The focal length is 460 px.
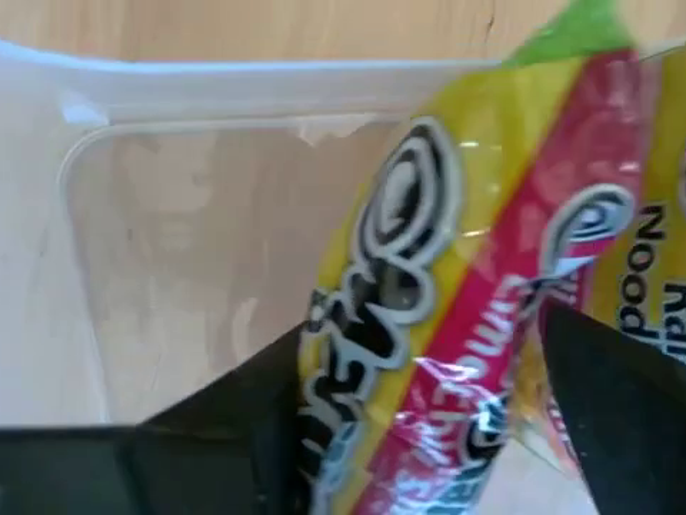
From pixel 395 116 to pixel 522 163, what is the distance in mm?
100

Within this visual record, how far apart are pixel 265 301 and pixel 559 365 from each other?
10.4cm

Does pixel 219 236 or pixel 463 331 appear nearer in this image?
pixel 463 331

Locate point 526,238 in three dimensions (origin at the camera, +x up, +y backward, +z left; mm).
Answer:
(3, -67, -28)

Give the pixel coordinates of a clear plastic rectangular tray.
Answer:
[189, 243]

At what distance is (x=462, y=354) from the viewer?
69 mm

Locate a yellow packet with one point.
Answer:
(573, 258)

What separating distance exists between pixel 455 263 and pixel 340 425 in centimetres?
3.1

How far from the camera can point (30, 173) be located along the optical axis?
14.5cm

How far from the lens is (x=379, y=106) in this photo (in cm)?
15.8

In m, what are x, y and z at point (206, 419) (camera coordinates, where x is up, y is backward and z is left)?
(-0.021, -0.062, 0.017)

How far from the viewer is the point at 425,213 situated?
6.8cm

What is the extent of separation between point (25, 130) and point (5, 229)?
30 millimetres

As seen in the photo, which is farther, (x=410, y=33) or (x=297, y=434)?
(x=410, y=33)

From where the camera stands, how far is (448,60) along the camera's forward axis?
15.9 cm

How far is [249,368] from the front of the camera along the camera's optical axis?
0.256ft

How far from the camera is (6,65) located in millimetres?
138

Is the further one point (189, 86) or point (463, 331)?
point (189, 86)

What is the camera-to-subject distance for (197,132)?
0.150 metres
